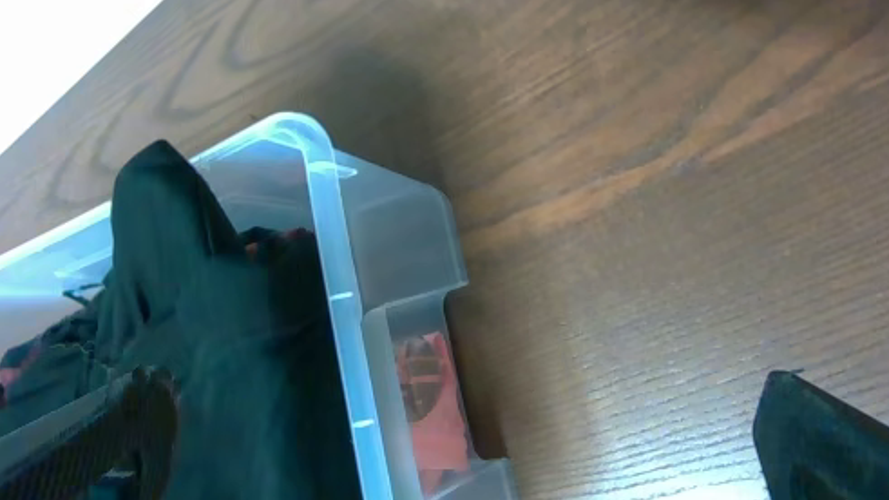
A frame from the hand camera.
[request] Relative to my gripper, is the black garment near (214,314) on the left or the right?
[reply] Left.
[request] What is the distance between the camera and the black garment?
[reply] The camera is 241 millimeters from the black garment.
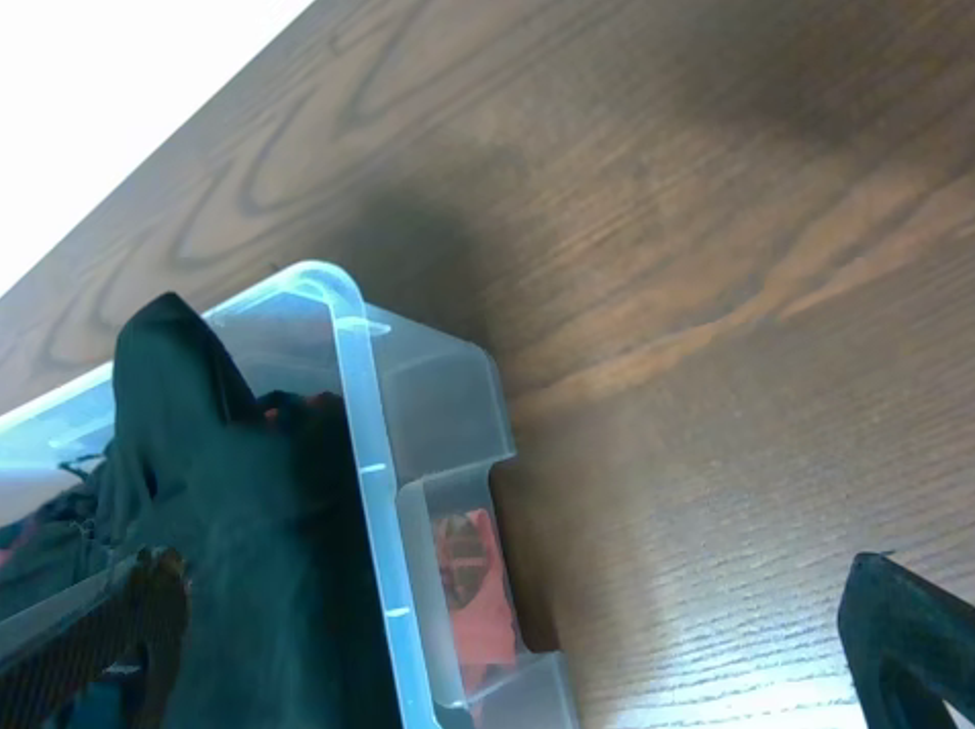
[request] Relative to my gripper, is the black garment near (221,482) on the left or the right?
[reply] Left.
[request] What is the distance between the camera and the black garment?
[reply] The camera is 246 millimeters from the black garment.
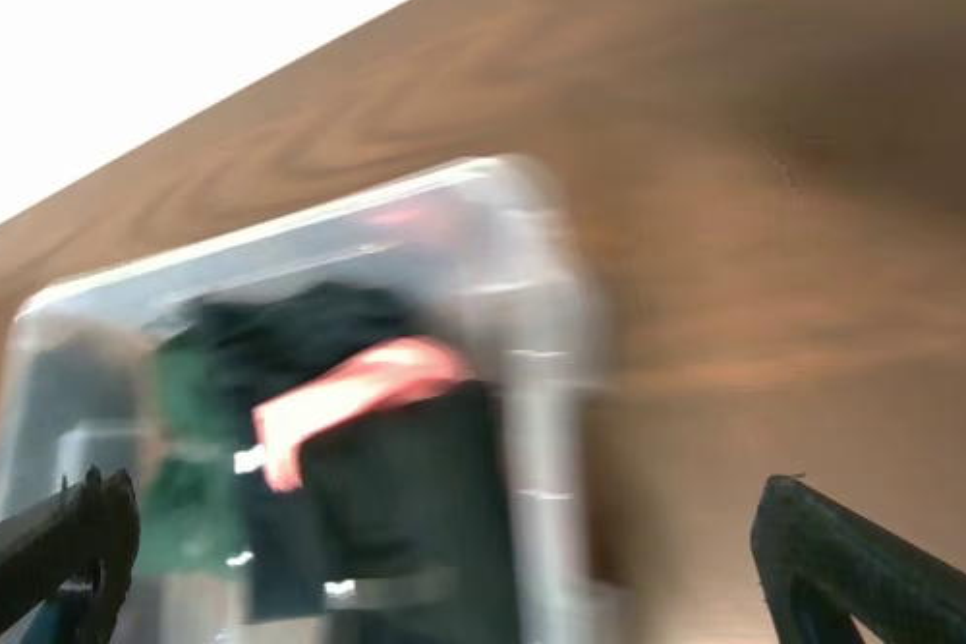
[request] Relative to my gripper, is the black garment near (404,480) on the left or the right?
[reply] Left.
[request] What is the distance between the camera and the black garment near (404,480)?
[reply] The camera is 287 millimeters from the black garment near (404,480).
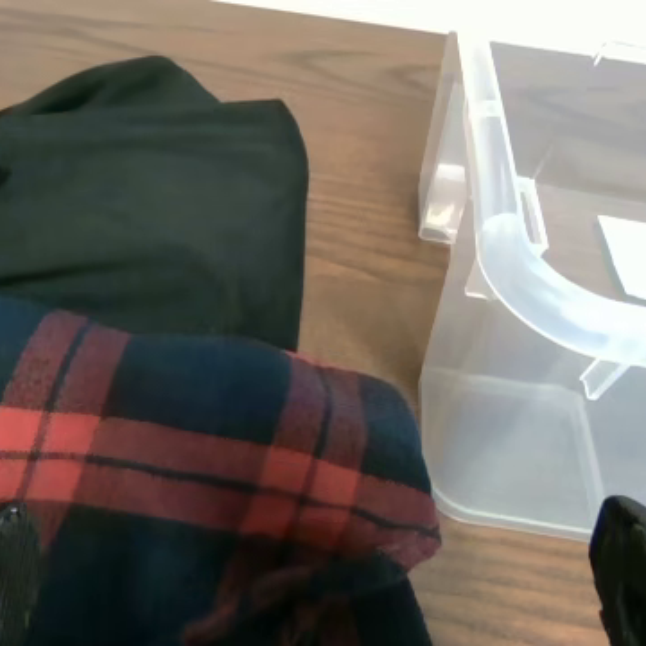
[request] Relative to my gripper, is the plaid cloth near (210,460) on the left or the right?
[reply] Left.
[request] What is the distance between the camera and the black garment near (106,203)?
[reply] The camera is 250 millimeters from the black garment near (106,203).
